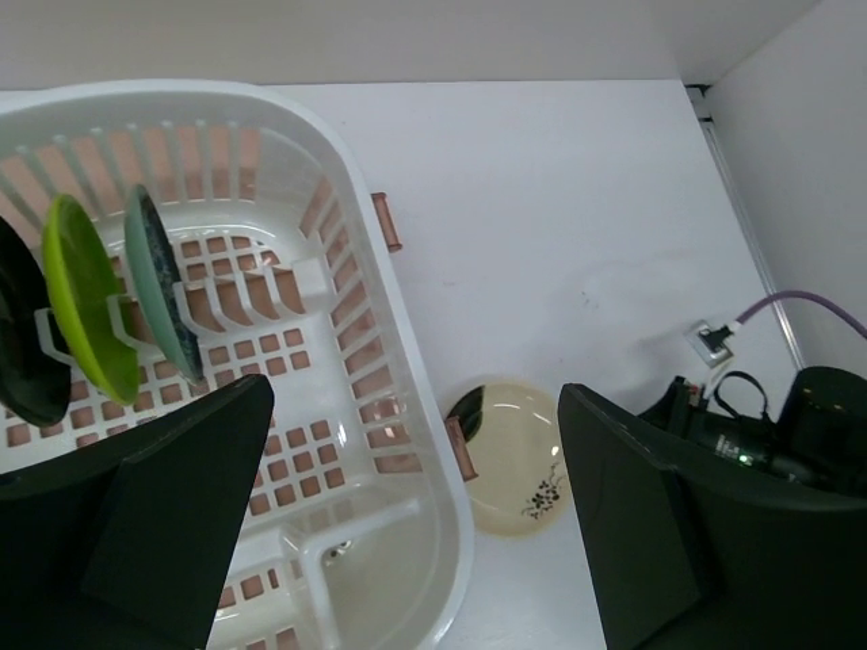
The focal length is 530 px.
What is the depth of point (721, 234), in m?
0.719
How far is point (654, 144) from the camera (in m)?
0.719
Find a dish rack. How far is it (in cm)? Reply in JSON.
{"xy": [354, 554], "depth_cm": 41.9}
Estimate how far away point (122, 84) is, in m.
0.336
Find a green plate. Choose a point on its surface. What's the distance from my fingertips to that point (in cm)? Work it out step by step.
Where the fingertips would meet: at (411, 389), depth ≈ 14.9 cm
Green plate: at (88, 260), depth ≈ 38.4 cm
Ahead = object depth - fingertip depth = 38.4 - 14.9 = 23.5 cm
Right of the fingertips ≈ -24.5 cm
Down from the fingertips ≈ -6.7 cm
Total distance = √(ahead² + right² + down²) = √(23.5² + (-24.5)² + (-6.7)²) = 34.6 cm
